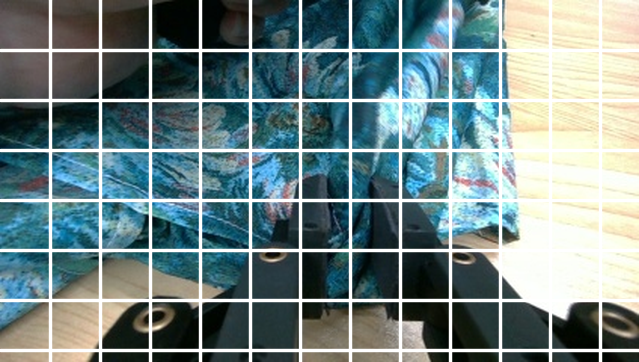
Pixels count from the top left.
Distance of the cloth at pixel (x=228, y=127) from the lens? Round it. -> 13 centimetres
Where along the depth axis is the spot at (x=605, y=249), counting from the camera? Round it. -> 12 centimetres
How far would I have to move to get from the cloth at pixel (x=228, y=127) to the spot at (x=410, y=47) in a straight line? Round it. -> 8 centimetres
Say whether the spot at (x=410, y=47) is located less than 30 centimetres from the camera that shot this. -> yes
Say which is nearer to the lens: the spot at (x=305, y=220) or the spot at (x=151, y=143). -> the spot at (x=305, y=220)
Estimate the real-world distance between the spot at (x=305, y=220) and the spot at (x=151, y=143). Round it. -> 8 centimetres
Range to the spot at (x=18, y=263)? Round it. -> 10 centimetres
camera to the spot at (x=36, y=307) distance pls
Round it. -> 11 centimetres
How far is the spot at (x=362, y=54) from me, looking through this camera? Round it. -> 13 centimetres
